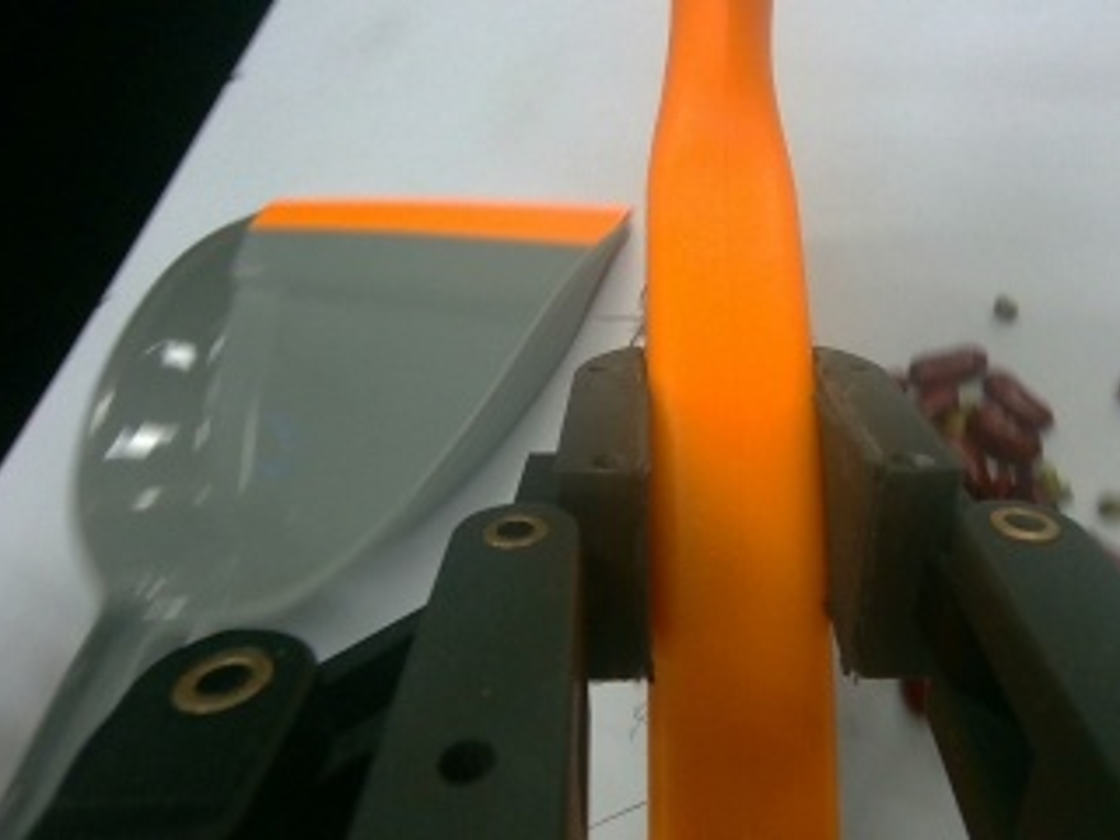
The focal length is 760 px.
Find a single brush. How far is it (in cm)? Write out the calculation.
Location: (733, 421)
Edge pixels: (652, 423), (817, 417)
Apparent size = √((817 − 652)² + (423 − 417)²) = 165 px
Real size ≈ 1.9 cm
Distance from the camera = focal length × real size / apparent size = 760 × 1.9 / 165 = 8.8 cm
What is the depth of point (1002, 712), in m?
0.067
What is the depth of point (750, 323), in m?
0.086
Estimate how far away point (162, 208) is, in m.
0.349
